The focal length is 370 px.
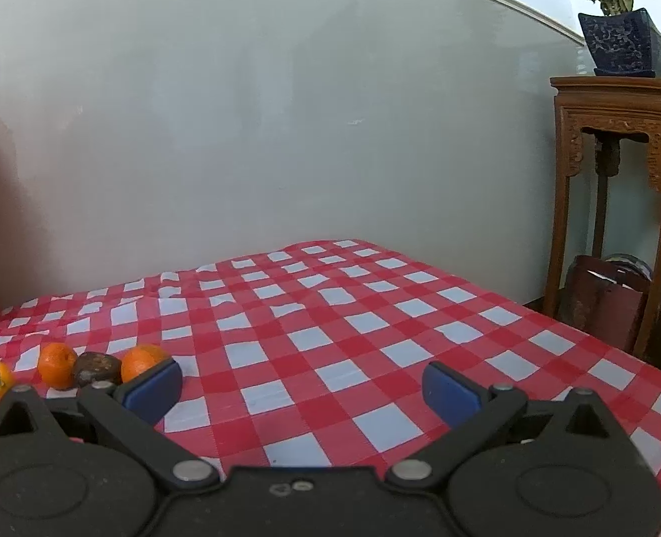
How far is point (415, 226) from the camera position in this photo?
701mm

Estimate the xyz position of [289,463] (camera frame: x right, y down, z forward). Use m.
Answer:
(-0.021, 0.106, 0.182)

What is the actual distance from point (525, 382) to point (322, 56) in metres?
0.555

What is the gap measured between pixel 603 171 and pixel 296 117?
86.5cm

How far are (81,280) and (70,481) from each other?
1.780 ft

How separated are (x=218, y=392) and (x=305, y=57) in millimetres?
521

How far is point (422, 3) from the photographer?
1.940ft

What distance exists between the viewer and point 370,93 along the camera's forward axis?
23.47 inches

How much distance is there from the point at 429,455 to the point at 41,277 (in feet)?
1.947

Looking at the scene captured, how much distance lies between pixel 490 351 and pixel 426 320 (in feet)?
0.244

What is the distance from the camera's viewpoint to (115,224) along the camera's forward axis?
478 millimetres

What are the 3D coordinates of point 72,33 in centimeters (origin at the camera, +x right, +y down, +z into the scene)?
(-37.6, -35.8, 37.1)

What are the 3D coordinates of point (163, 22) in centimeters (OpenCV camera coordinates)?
(-24.4, -37.4, 42.9)

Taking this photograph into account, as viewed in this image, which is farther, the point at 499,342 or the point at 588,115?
the point at 588,115

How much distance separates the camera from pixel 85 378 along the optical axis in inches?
8.81

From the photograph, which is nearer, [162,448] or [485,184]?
[162,448]

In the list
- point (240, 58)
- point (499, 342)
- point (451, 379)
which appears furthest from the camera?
point (240, 58)

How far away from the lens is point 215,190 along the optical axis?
53.3 cm

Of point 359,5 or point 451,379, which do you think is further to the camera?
point 359,5

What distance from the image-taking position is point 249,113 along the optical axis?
525 mm

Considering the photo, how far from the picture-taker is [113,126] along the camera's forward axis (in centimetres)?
44.3

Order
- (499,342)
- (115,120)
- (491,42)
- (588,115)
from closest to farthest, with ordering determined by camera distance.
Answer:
(499,342) < (115,120) < (588,115) < (491,42)

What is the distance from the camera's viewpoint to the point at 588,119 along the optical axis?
618mm
